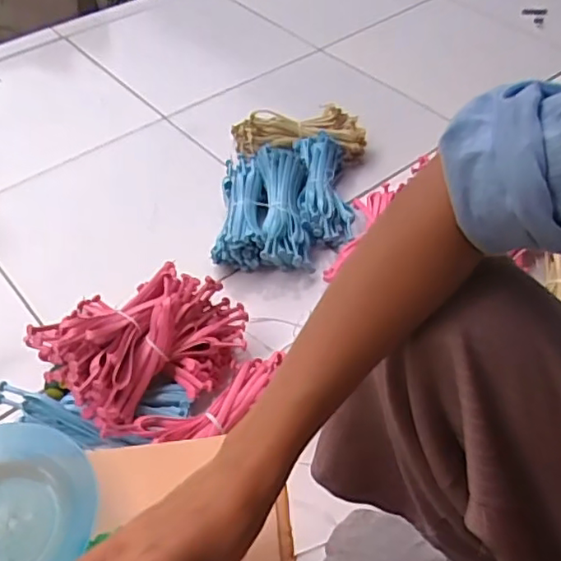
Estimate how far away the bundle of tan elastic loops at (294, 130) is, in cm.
102.3
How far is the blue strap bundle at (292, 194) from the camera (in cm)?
91.8
